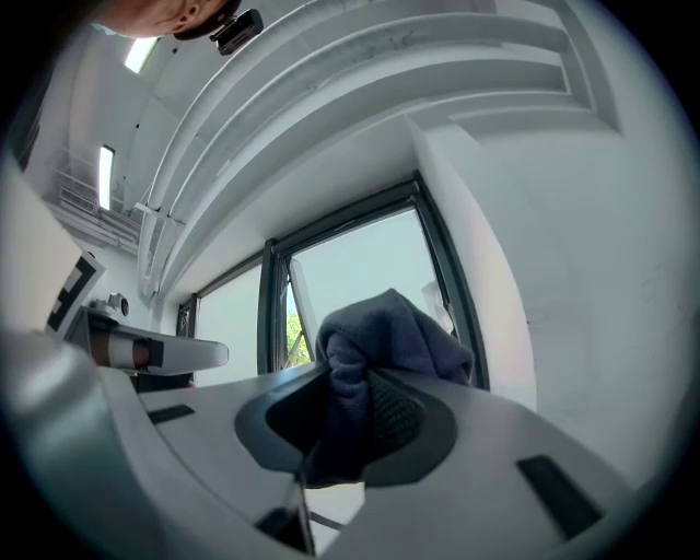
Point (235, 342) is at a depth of 46.2 in.
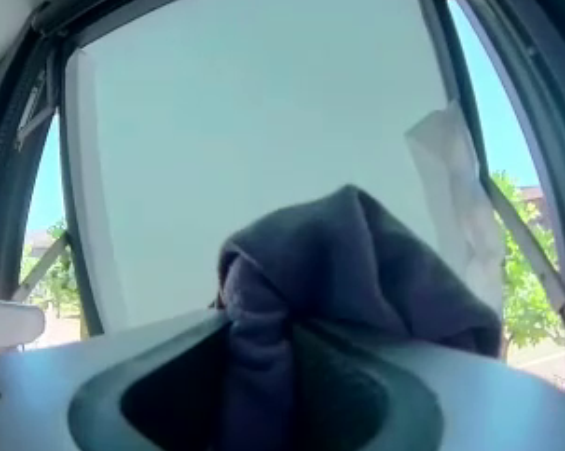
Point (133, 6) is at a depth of 17.0 in.
